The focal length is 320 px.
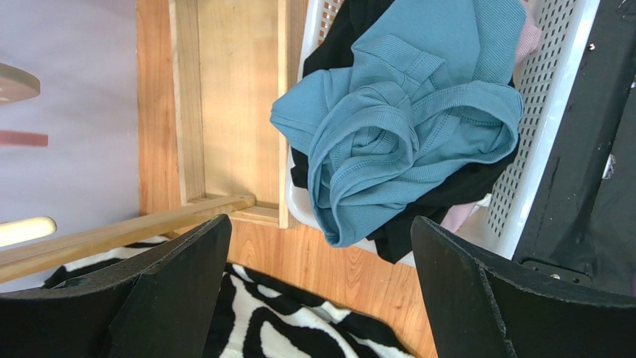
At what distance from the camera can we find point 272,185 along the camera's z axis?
55.3 centimetres

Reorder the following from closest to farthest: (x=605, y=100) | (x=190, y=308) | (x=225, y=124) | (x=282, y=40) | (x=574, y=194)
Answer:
(x=190, y=308)
(x=605, y=100)
(x=574, y=194)
(x=282, y=40)
(x=225, y=124)

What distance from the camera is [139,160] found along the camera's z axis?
721 mm

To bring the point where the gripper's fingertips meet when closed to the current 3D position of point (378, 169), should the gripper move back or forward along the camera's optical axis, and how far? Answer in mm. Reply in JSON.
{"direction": "forward", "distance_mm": 167}

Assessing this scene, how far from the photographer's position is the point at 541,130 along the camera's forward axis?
28.3 centimetres

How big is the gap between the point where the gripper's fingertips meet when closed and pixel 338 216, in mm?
170

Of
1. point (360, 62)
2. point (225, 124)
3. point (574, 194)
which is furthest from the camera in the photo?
point (225, 124)

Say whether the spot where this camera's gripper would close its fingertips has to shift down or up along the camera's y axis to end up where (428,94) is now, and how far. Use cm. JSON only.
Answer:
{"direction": "up", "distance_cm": 10.0}

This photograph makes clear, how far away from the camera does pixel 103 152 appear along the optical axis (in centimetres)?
65.4

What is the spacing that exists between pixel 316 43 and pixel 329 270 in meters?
0.346

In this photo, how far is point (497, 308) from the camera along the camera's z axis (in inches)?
2.96

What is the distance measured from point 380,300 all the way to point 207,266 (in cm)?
42.8

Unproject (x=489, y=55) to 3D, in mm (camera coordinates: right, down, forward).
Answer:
(154, -117, 295)

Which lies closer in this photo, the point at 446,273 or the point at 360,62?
the point at 446,273

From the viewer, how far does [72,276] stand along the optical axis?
567mm

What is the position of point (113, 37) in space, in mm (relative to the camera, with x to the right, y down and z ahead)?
(-410, -284, 626)

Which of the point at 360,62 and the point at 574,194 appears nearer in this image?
the point at 360,62

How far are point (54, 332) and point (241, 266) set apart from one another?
0.592 meters

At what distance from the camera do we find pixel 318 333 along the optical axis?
19.65 inches

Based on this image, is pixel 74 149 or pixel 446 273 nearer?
pixel 446 273

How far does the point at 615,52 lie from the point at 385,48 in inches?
9.87

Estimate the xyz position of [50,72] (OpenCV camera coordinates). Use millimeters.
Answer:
(-470, -189, 551)

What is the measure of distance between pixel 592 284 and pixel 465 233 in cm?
14.5

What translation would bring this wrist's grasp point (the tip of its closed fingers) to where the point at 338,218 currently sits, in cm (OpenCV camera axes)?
(1.6, 1.7, 16.6)

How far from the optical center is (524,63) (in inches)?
13.79

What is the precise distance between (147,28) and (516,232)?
732mm

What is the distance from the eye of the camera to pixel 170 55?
628 millimetres
